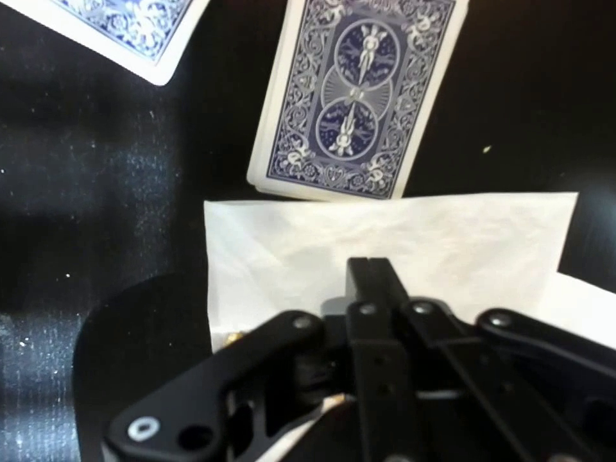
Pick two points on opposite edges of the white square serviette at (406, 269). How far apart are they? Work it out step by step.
True size ≈ 16.4 cm
Endpoints: (208, 275), (556, 265)
Size in the image = √((556 − 208)² + (275 − 265)²) = 348 px
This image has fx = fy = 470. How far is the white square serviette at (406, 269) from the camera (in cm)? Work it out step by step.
Distance from the camera = focal length × true size / size in the image = 470 × 16.4 / 348 = 22.1 cm
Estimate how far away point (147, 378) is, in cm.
22.7
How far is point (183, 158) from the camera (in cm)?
18.9
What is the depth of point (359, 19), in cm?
17.6
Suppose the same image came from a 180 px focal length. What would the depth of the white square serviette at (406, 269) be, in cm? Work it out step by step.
Distance from the camera = focal length × true size / size in the image = 180 × 16.4 / 348 = 8.5 cm
